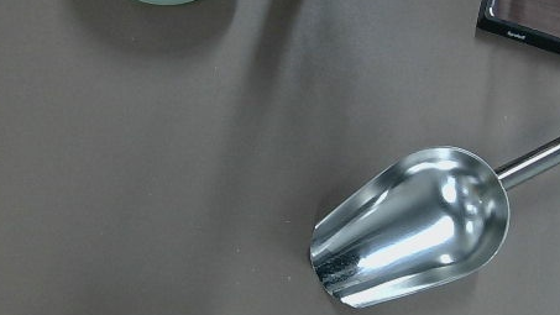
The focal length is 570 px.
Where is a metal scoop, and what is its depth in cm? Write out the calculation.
Position in the image: (428, 220)
Edges: (441, 147), (486, 262)
Size in pixels = sqrt((486 - 441)^2 + (262 - 147)^2) = 123 px
Real size: about 9.1 cm
Depth = focal length * real size / size in pixels = 570 * 9.1 / 123 = 42.2 cm
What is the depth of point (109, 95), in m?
0.440
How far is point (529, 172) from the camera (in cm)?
42.4
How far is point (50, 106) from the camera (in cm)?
43.2
